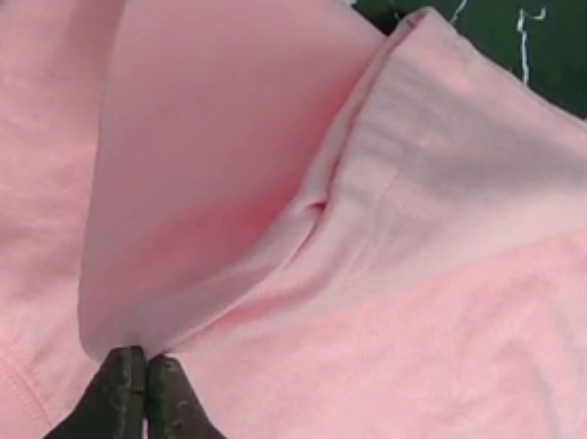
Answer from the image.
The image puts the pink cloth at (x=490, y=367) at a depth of 31.4 cm.
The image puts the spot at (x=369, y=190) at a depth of 25.1 cm.
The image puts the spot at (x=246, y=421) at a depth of 27.5 cm.
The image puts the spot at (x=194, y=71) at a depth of 22.8 cm.
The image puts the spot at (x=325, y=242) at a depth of 25.0 cm.
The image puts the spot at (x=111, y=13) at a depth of 22.5 cm.
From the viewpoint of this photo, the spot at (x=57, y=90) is 22.4 cm away.
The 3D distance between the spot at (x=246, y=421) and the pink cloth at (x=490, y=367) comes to 9.7 cm.
